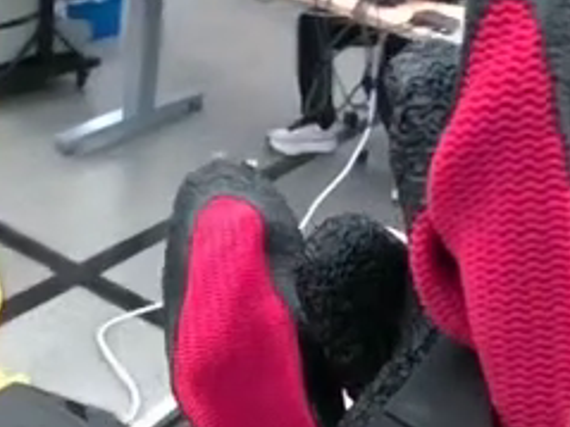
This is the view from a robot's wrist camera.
What's the camera depth reading for the surface at (67, 87)? Report lengths in metres. Round it.
It's about 3.2 m away.
What's the depth of the surface at (41, 125) in this frame? Report lengths in metres. Round it.
It's 2.9 m away.
I'd like the distance from the camera to the surface at (337, 203). Report lengths in metres. Round it.
The depth is 2.7 m.
